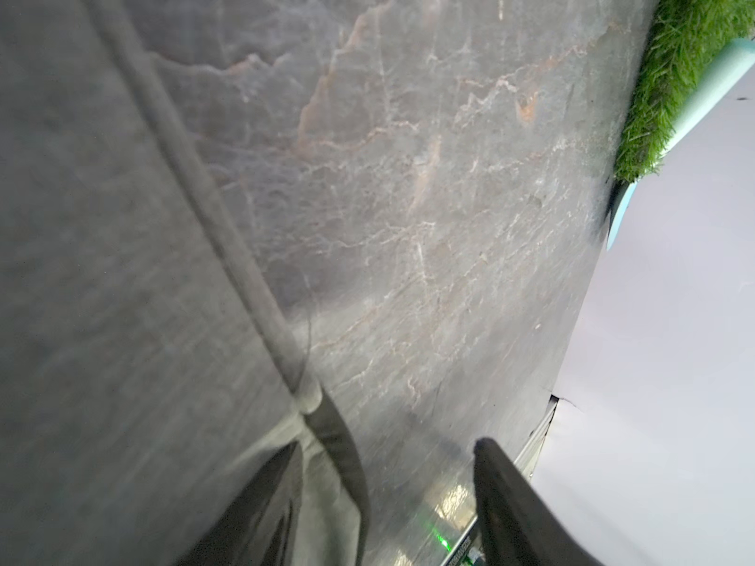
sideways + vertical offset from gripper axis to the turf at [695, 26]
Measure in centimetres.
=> right by 23 cm, up by 14 cm
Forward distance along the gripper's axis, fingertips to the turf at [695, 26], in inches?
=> 9 in
